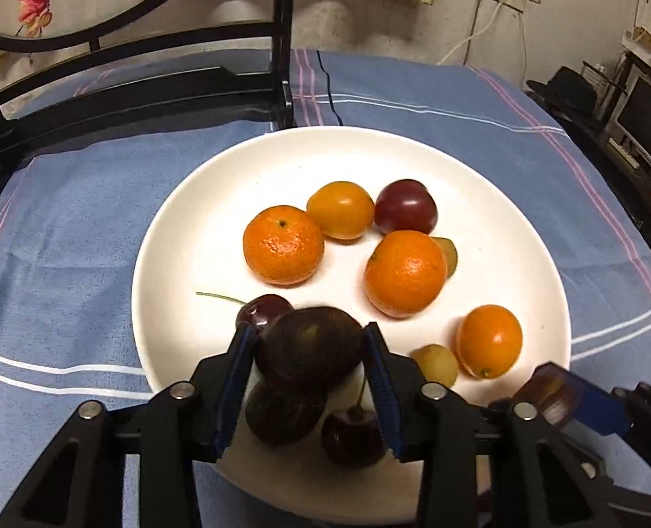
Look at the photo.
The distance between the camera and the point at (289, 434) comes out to 11.2 cm.
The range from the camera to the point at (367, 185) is 23.1 cm.
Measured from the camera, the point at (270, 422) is 11.3 cm away.
